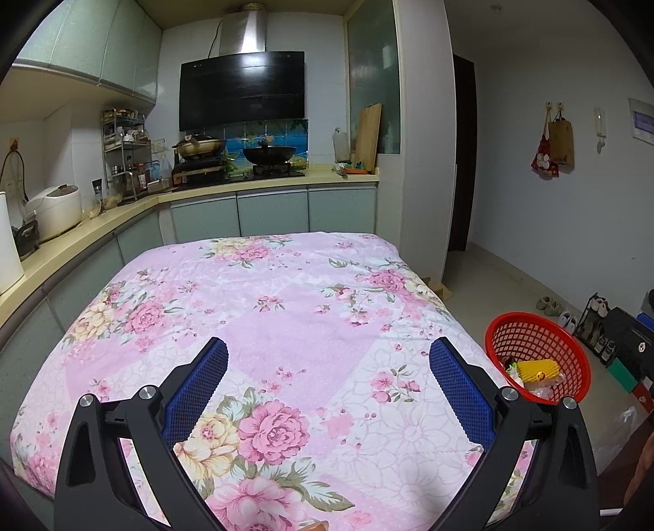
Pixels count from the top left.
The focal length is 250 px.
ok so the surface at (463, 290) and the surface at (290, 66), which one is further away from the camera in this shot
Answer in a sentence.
Depth comparison of the surface at (463, 290) and the surface at (290, 66): the farther is the surface at (463, 290).
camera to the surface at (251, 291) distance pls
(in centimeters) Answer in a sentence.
The range from the camera to the surface at (251, 291) is 40.2 cm.
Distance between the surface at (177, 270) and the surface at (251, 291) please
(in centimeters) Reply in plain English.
Straight-line distance, the surface at (177, 270) to the surface at (251, 291): 20.1 cm.
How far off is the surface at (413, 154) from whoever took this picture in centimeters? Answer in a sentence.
In this image, the depth of the surface at (413, 154) is roughly 100.1 cm.
